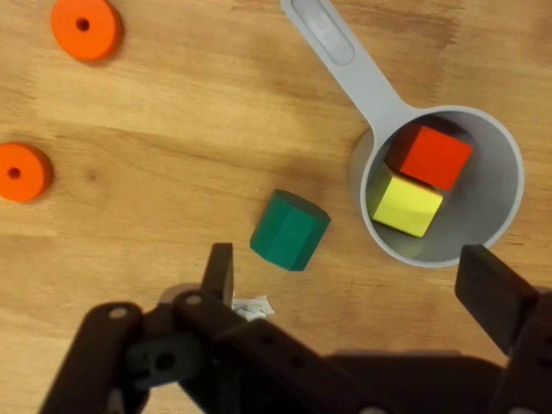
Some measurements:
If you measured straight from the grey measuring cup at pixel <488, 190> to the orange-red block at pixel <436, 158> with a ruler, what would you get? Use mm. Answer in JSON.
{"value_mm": 36}

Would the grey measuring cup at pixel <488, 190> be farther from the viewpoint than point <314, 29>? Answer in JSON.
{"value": true}

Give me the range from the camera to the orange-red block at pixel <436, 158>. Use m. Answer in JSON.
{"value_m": 0.238}

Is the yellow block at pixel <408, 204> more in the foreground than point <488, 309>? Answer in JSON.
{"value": false}

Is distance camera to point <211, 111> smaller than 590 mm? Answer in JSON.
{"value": true}

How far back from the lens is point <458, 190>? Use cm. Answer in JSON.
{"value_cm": 27.0}

